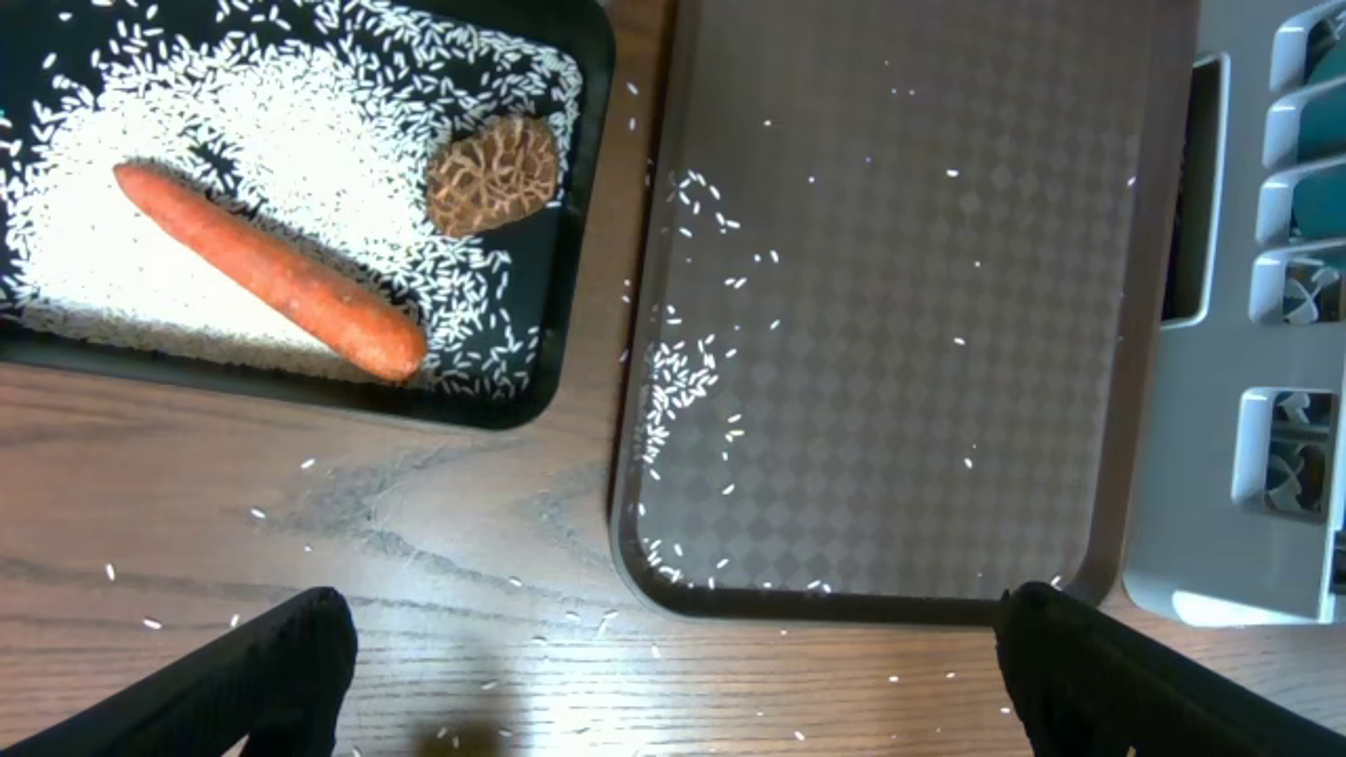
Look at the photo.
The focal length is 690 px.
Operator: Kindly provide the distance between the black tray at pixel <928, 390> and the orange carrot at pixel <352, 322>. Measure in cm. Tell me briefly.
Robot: 28.4 centimeters
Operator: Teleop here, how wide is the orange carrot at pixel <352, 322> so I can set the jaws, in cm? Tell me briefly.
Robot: It's about 2.3 centimeters across.
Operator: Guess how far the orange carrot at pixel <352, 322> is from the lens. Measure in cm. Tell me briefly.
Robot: Depth: 27.4 centimeters.
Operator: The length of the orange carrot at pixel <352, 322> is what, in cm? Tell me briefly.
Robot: 14.0 centimeters or so.
